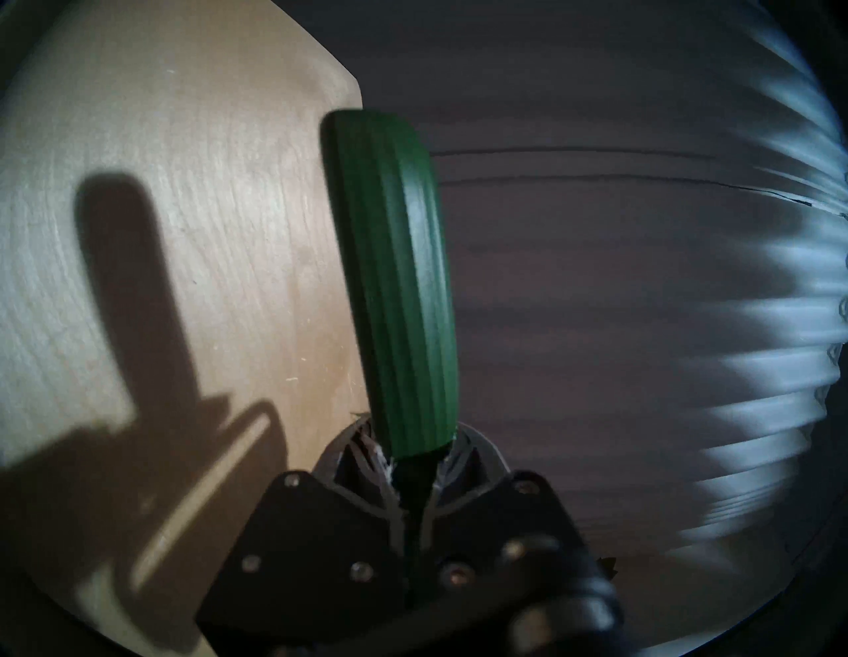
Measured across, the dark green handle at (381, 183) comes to 1.0 in.
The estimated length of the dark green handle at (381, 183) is 3.5 in.
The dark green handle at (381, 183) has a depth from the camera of 2.7 in.
